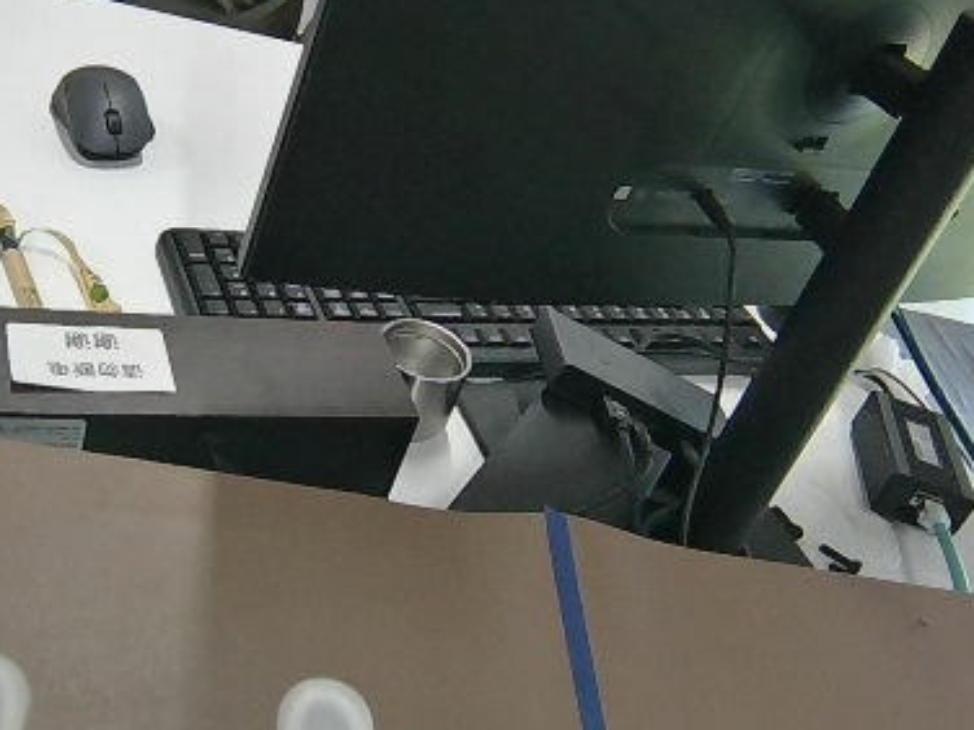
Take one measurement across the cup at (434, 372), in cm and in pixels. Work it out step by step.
Real span ≈ 6.3 cm
Endpoints: (419, 318), (447, 415)
Apparent span = √((447 - 419)² + (415 - 318)²) = 101 px
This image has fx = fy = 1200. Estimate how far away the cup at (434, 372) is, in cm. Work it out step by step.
Distance = focal length × real span / apparent span = 1200 × 6.3 / 101 = 74.9 cm
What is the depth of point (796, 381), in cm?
58.5
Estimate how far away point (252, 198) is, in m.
0.887
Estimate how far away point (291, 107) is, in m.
0.517
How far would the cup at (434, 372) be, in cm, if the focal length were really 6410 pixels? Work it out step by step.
Distance = focal length × real span / apparent span = 6410 × 6.3 / 101 = 399.8 cm
